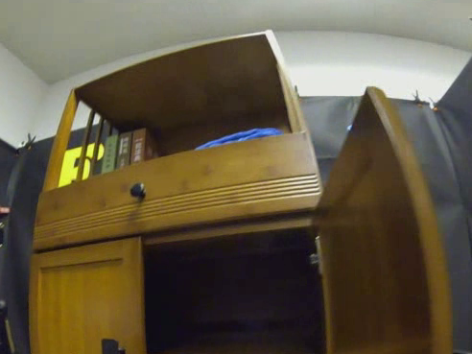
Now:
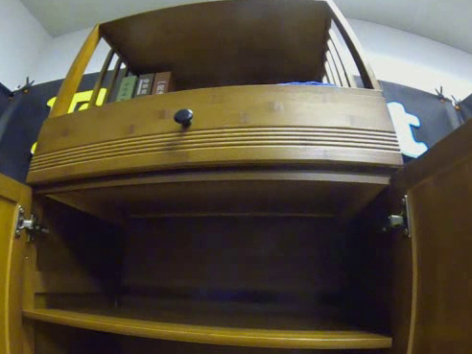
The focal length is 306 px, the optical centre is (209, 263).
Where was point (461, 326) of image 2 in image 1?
[353, 353]
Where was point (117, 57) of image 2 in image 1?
[98, 116]
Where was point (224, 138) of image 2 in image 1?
[171, 205]
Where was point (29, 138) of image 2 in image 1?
[34, 201]
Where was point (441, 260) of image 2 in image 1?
[340, 294]
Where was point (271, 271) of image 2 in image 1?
[253, 301]
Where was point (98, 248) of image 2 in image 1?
hidden
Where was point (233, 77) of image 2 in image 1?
[205, 122]
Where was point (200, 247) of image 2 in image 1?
[190, 285]
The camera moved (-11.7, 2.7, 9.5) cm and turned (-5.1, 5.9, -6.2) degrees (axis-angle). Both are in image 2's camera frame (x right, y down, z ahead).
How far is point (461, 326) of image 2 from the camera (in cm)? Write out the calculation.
Match in image 1: (353, 353)
Lens distortion: too large to triangulate
Depth ≈ 19.7 cm
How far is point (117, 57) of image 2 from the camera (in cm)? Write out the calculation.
Match in image 1: (98, 116)
Lens distortion: too large to triangulate
Depth ≈ 68.3 cm
